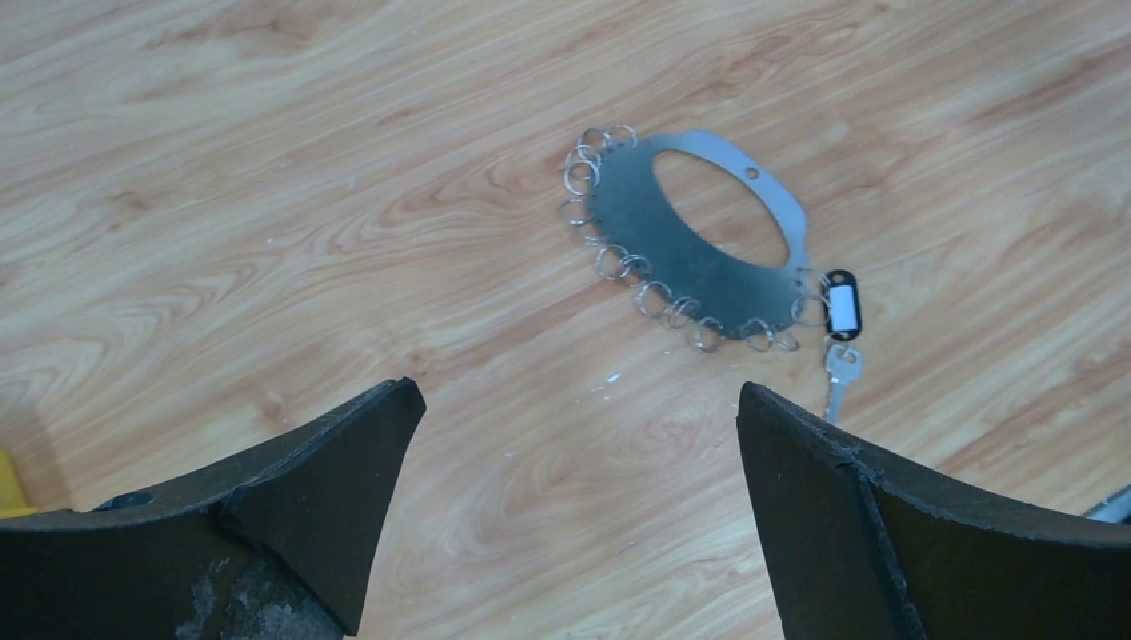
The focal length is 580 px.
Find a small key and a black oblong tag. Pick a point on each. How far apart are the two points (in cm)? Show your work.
Small key: at (846, 359), depth ≈ 37.3 cm
Black oblong tag: at (842, 292), depth ≈ 37.6 cm
Difference in the image plane ≈ 4.4 cm
Depth difference = 37.6 − 37.3 = 0.3 cm
Total distance = √(difference in the image plane² + depth difference²) = √(4.4² + 0.3²) = 4.4 cm
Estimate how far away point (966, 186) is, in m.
0.405
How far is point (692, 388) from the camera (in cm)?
36.7
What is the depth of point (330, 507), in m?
0.102
